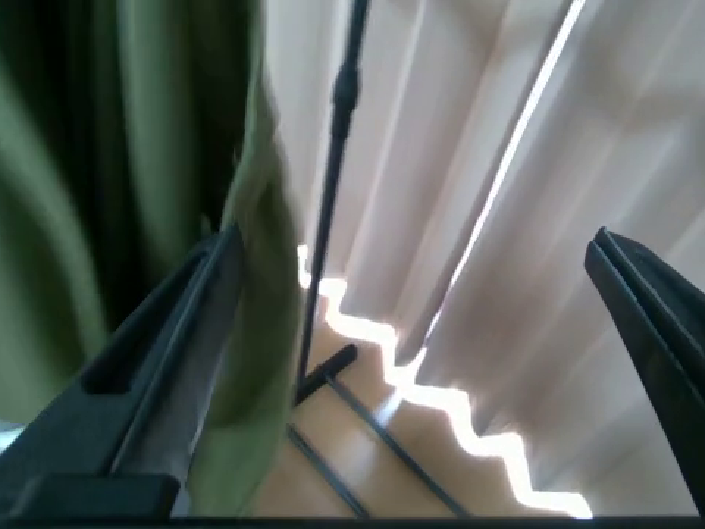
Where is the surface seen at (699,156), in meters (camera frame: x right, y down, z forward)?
(0.424, -0.132, 0.550)

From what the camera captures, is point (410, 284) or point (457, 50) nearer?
point (457, 50)

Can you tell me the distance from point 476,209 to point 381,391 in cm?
53.3

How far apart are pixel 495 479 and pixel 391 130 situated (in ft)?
2.538

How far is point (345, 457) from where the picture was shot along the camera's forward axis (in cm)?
103.7

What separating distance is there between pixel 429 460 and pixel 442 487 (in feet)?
0.197

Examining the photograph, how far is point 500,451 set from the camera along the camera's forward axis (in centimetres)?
106.3

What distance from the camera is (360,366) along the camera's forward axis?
117.8 cm

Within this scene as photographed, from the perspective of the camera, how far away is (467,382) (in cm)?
114.0

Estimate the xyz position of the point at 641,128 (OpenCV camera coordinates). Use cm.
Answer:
(36.6, -17.2, 57.7)

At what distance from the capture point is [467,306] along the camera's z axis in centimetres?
98.5

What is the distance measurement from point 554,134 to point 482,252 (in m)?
0.272

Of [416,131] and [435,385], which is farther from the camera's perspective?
[435,385]

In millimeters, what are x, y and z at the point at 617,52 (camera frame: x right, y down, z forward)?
(320, -256, 549)

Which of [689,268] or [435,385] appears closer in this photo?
[689,268]

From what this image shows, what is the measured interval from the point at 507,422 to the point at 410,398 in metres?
0.239

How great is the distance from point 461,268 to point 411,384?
37.0cm

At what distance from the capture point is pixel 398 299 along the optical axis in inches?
44.34

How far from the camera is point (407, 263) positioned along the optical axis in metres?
1.027

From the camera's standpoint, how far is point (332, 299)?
4.287ft

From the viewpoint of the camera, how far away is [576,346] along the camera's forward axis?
33.46 inches
